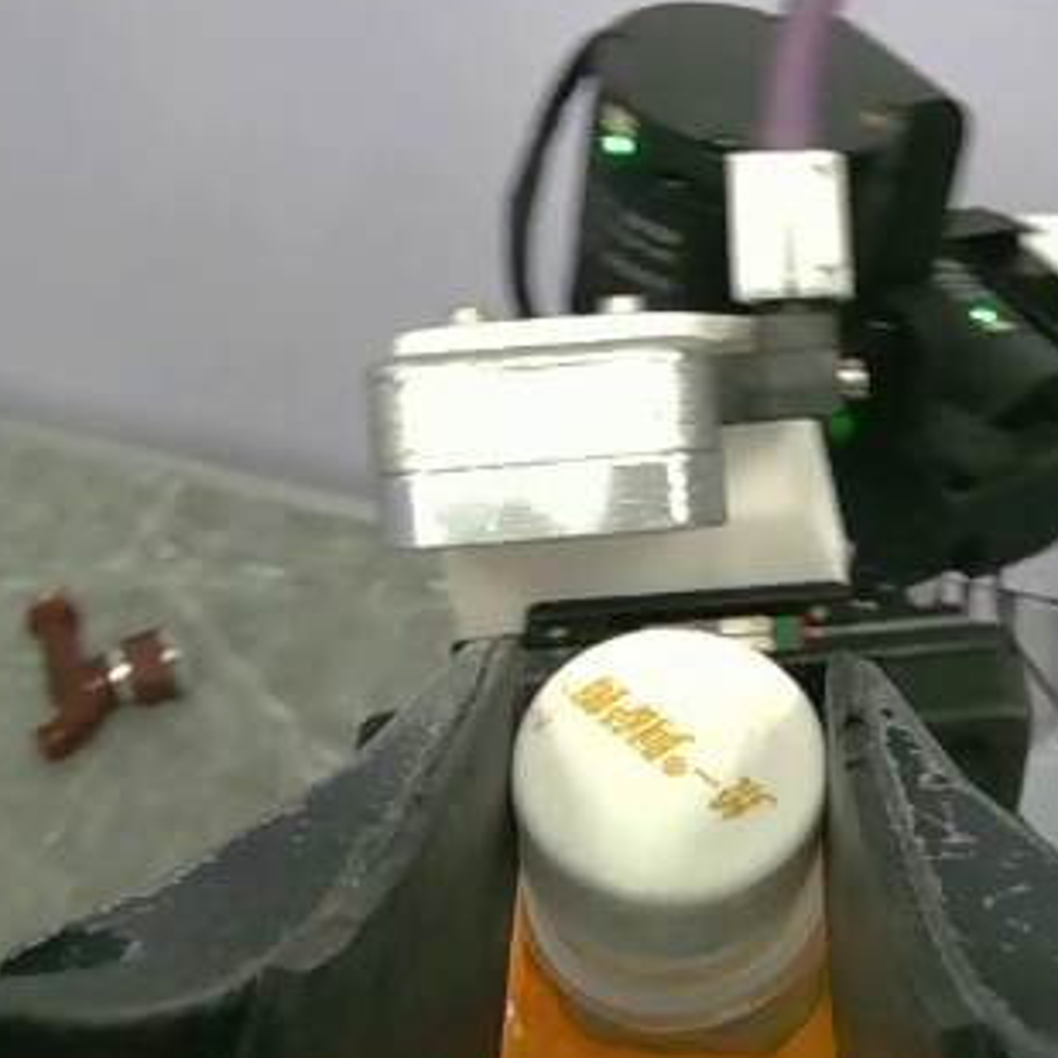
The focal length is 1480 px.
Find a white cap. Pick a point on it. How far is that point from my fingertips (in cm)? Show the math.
Where the fingertips would meet: at (685, 686), depth ≈ 14.9 cm
White cap: at (672, 751), depth ≈ 13.1 cm
Ahead = object depth - fingertip depth = 13.1 - 14.9 = -1.8 cm
Right of the fingertips ≈ 0.0 cm
Down from the fingertips ≈ 0.4 cm
Distance = √(ahead² + right² + down²) = √((-1.8)² + 0.0² + 0.4²) = 1.8 cm
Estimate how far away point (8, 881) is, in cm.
71.0
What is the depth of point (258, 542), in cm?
90.5
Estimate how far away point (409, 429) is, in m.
0.176
